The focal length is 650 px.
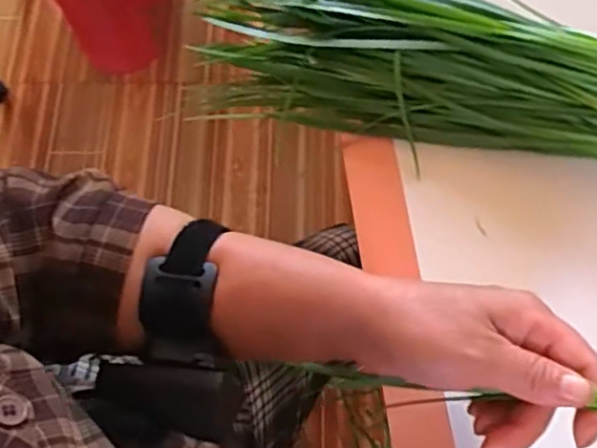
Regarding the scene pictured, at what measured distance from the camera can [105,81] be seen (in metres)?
1.246

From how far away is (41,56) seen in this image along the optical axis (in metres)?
1.251

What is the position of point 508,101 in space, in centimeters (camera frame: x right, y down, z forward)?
(13.1, -7.6, 39.2)

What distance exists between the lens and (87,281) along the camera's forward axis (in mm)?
331

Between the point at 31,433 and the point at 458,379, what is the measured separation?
0.178 meters

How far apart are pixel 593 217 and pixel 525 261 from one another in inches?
1.99

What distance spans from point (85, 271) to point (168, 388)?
0.234ft

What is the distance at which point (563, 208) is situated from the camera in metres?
0.388

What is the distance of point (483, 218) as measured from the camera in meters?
0.397

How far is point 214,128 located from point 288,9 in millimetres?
825

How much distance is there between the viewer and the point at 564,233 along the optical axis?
15.18 inches

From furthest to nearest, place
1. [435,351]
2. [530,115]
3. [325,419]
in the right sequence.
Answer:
[325,419]
[530,115]
[435,351]

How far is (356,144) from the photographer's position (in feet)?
1.374

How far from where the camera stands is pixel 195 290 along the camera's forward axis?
0.327 meters

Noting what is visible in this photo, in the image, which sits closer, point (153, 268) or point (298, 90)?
point (153, 268)

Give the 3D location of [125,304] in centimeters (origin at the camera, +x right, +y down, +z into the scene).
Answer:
(-8.4, 3.9, 33.2)

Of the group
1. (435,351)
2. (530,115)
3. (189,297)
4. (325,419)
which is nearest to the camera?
(435,351)

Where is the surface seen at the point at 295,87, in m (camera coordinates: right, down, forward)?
(-0.002, -0.092, 0.434)

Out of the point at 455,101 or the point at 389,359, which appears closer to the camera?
the point at 389,359

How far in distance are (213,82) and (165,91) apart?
0.093 meters

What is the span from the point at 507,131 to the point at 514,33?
0.197 feet

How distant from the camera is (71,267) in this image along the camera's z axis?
33.0 cm

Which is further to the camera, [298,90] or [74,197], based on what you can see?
[298,90]
